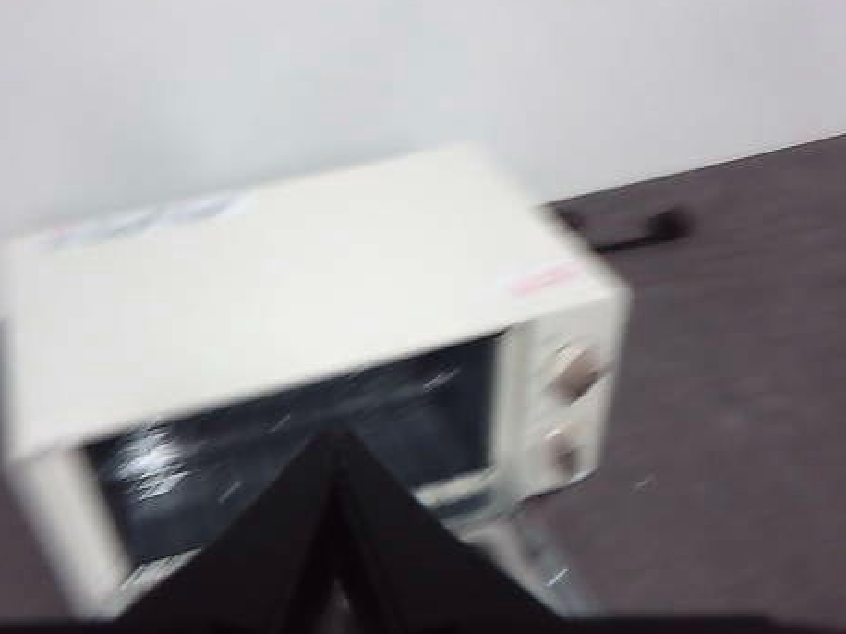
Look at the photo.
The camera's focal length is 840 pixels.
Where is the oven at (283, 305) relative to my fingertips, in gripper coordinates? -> 3.2 cm to the left, 11.8 cm down, 37.1 cm forward.
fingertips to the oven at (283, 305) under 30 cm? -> Nope.
